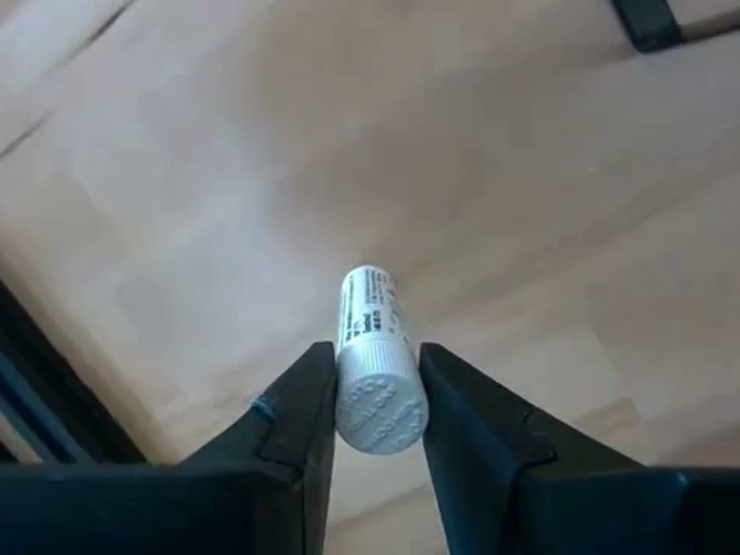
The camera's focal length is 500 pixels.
Prompt: Measure the straight-line distance from pixel x=483, y=165 to pixel x=486, y=347. Answer in cm.
Response: 6.3

Prompt: In this image, is pixel x=486, y=347 over 35 cm away from the camera? (yes/no)
Response: no

Prompt: Check: pixel x=420, y=235 nearer than 30 cm to camera? (yes/no)
Response: yes

